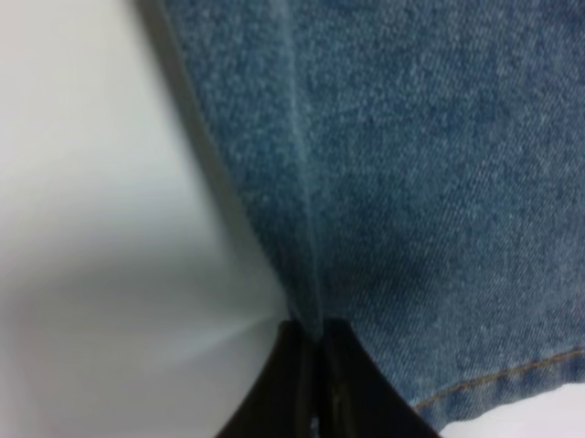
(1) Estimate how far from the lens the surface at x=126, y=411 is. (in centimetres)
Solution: Approx. 13.6 cm.
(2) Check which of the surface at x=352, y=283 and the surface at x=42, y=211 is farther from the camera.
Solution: The surface at x=352, y=283.
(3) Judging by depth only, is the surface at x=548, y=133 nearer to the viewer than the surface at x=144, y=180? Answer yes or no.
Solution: No.
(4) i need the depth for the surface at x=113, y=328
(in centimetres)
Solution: Approx. 12.5 cm.
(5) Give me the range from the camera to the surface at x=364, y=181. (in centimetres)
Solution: Approx. 12.6 cm.
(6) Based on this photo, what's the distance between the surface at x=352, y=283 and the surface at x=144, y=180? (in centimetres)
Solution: Approx. 5.4 cm.
